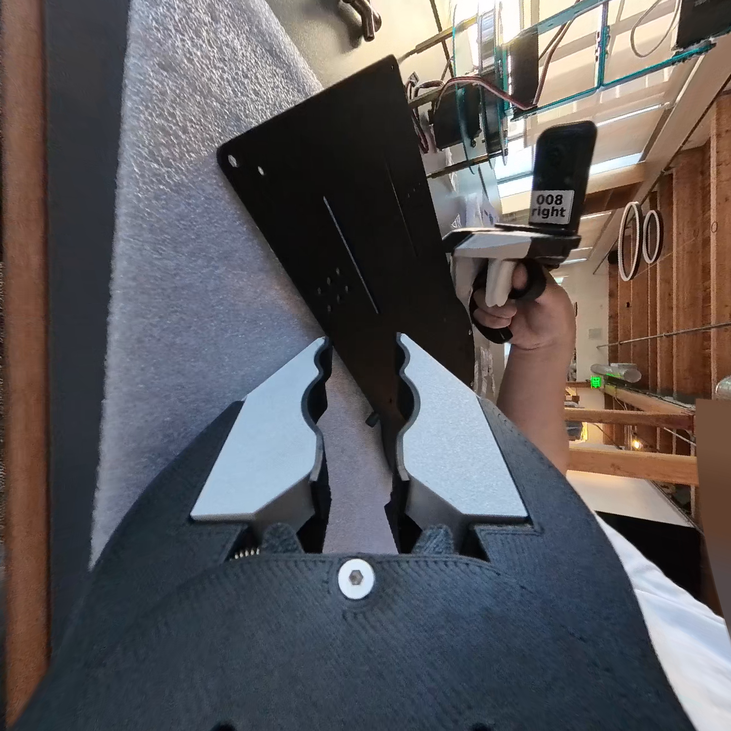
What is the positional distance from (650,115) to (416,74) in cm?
639.1

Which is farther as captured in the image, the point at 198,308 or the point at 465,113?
the point at 465,113

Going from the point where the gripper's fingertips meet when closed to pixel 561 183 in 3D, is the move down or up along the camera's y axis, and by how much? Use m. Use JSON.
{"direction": "up", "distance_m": 0.152}

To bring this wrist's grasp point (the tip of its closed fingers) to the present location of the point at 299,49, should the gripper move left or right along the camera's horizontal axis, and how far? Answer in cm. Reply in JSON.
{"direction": "left", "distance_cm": 3.0}

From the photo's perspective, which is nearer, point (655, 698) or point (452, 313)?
point (655, 698)

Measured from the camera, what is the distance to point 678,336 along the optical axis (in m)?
4.67

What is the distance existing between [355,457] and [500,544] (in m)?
0.13

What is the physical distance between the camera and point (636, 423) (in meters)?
4.12

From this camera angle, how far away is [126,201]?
0.261 ft

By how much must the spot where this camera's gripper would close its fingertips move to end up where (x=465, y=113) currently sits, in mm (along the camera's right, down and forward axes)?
(85, -199, 106)

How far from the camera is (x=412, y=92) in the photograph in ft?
0.88

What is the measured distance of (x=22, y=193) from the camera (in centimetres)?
6.7

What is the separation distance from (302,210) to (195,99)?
46 mm

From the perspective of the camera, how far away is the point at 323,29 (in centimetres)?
16.1

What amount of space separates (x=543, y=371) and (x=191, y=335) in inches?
13.95

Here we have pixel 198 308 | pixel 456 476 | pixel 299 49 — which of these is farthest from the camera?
pixel 299 49

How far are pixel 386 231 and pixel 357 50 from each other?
0.13m

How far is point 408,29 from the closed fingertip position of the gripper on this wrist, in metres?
0.32

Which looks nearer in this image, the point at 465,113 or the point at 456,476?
the point at 456,476

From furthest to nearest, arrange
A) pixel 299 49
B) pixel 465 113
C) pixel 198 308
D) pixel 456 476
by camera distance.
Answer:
pixel 465 113, pixel 299 49, pixel 198 308, pixel 456 476

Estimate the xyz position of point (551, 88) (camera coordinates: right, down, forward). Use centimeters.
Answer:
(239.8, -357.6, 395.4)

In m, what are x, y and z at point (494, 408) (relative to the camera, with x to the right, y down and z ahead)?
(0.038, 0.013, 0.091)

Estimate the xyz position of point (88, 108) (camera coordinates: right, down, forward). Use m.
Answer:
(-0.067, -0.062, 0.074)

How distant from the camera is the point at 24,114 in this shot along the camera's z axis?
0.220ft

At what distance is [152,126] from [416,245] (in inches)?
5.07

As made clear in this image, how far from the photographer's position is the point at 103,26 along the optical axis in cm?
7.7

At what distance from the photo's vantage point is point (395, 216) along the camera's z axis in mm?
162
